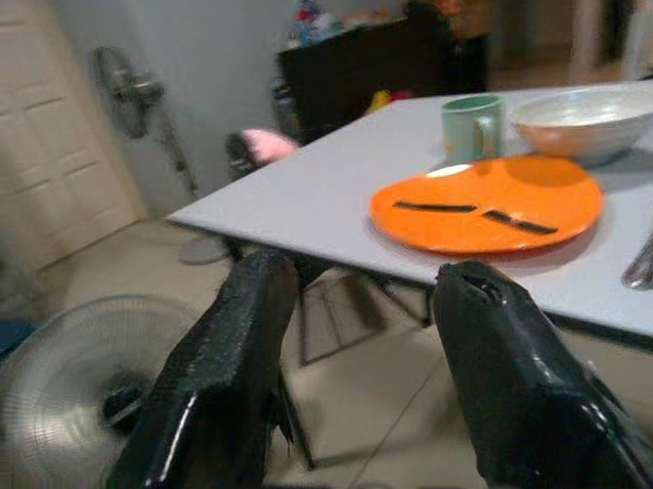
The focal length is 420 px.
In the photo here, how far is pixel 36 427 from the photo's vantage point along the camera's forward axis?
735 mm

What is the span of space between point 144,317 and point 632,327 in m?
0.820

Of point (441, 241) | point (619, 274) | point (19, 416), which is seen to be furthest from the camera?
point (19, 416)

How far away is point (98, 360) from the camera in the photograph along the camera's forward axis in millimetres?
821

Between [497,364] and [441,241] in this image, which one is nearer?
[497,364]

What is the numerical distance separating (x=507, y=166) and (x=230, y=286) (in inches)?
19.62

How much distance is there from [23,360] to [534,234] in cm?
86.2

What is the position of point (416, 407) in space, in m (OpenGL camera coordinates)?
(0.216, -0.393, -1.008)

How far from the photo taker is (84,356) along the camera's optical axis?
31.95 inches

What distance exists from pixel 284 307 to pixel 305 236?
0.394 meters

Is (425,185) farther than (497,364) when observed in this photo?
Yes

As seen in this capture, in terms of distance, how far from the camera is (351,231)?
1.539 feet

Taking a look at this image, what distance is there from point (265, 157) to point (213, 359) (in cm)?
100.7

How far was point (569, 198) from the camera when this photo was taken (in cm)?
41.2

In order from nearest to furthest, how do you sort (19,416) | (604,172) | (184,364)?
(184,364)
(604,172)
(19,416)

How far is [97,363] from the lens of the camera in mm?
818

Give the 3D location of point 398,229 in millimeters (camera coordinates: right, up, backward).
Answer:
(72, 15, -420)

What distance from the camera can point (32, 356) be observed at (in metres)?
0.771

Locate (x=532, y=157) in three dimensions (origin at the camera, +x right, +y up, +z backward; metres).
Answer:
(0.245, 0.104, -0.496)

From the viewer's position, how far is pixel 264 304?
7.4cm

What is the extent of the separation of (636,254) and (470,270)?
325 mm

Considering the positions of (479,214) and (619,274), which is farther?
(479,214)

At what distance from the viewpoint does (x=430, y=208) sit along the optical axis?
46.1 centimetres
